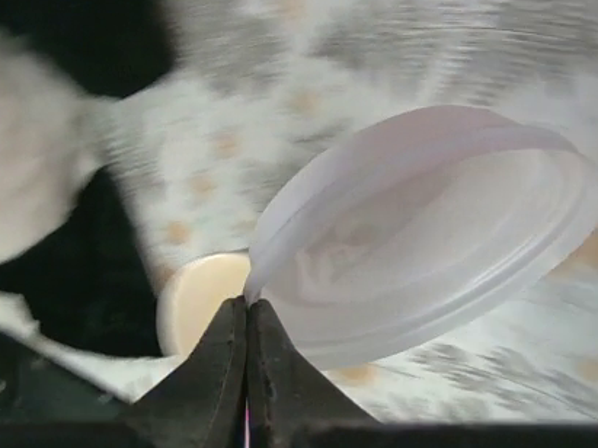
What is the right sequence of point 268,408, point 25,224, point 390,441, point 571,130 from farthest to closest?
1. point 25,224
2. point 571,130
3. point 268,408
4. point 390,441

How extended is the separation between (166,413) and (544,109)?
0.301m

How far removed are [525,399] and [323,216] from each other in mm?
287

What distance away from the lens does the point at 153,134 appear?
439 millimetres

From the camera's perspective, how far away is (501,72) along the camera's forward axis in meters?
0.336

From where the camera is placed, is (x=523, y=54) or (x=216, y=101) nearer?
(x=523, y=54)

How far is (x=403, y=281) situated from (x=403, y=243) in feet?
0.044

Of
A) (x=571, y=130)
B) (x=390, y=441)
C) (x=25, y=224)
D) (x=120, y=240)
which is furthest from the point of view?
(x=120, y=240)

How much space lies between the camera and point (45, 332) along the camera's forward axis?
1.592ft

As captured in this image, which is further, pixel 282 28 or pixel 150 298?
pixel 150 298

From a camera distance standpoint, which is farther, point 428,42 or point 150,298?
point 150,298

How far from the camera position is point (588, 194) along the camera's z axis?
13.9 centimetres

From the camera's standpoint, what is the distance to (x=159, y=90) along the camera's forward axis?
43.1 cm

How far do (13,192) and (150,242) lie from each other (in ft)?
0.339

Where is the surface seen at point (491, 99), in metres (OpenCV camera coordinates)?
(0.101, -0.066, 0.341)

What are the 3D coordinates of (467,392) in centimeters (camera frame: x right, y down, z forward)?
(9.9, 10.0, 37.9)

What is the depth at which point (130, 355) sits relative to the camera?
0.465 m

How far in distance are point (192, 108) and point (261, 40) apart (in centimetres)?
6.8

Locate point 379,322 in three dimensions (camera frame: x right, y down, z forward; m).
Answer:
(0.021, 0.026, 0.169)

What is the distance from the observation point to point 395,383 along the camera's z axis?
0.398 metres

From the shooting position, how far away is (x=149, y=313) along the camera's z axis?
17.71 inches

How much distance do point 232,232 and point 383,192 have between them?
301 mm

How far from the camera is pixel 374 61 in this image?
364 millimetres
